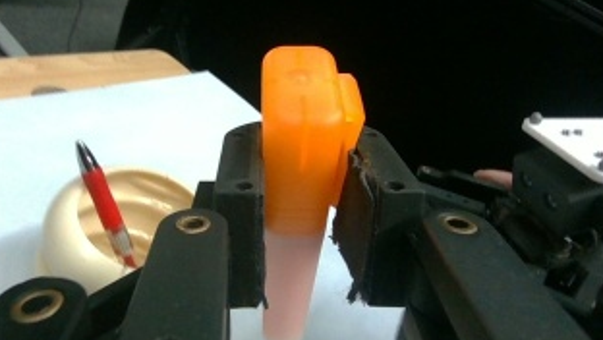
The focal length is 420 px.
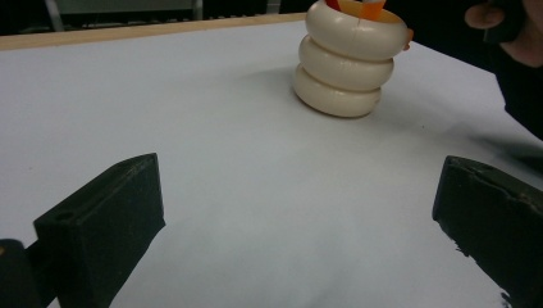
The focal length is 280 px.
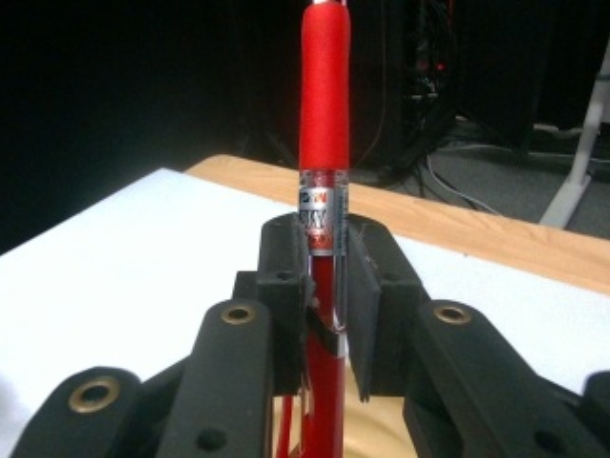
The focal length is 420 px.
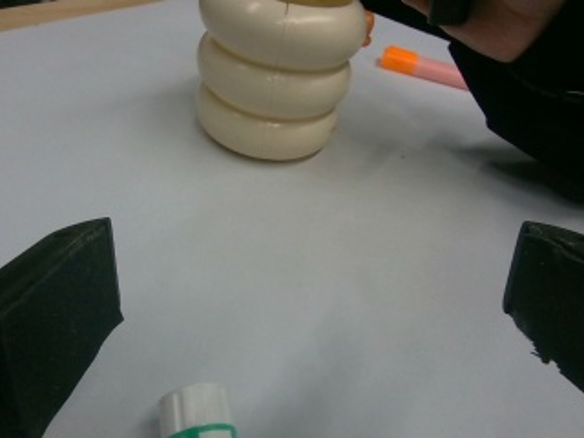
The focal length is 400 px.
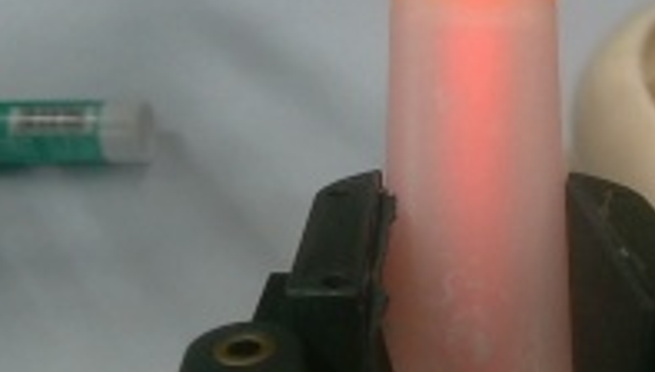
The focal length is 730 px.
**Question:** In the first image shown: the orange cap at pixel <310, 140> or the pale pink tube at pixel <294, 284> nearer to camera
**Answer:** The orange cap

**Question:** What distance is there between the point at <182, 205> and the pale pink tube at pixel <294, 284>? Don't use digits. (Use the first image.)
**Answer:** Seventeen centimetres

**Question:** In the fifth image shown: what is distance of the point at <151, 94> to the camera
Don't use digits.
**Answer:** Thirty-three centimetres

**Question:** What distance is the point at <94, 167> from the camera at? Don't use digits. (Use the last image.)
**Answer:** Thirty centimetres

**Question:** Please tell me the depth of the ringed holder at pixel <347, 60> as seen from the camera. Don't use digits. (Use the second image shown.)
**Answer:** Twenty-six centimetres

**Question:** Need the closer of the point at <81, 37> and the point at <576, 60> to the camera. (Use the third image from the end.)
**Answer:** The point at <81, 37>

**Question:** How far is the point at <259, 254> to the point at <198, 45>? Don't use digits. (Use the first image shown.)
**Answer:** One hundred forty-eight centimetres

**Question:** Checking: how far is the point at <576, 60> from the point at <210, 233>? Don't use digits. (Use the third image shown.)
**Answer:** One hundred sixty-nine centimetres

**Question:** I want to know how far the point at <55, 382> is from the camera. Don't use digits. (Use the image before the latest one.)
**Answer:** Six centimetres

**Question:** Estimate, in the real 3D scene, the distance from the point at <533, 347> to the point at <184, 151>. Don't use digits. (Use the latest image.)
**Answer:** Twenty-four centimetres

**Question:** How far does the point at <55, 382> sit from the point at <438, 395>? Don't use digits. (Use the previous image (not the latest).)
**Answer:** Sixteen centimetres

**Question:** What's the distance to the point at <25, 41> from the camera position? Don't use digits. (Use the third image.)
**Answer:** Sixty-one centimetres

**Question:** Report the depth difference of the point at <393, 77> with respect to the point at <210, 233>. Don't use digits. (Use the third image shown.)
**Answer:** Ninety-eight centimetres

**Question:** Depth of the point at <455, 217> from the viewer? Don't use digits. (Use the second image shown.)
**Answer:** Eight centimetres

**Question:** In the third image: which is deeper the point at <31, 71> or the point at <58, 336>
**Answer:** The point at <31, 71>

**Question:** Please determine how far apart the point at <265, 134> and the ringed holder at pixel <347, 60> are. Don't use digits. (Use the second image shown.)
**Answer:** Ten centimetres

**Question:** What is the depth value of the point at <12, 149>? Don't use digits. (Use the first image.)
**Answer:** Thirty-four centimetres

